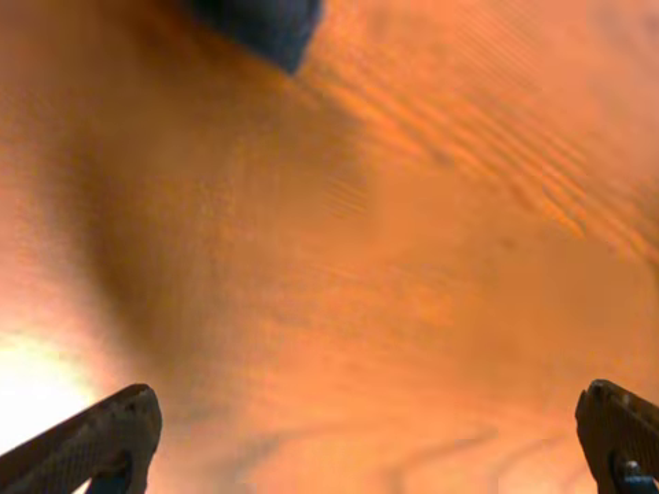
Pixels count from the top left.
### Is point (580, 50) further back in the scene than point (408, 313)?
yes

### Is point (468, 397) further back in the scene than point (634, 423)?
yes

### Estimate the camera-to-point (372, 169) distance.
288 mm

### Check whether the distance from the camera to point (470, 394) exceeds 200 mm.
yes

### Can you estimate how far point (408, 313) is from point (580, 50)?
296 mm

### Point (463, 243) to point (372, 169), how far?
92 mm

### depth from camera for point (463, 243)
322 mm

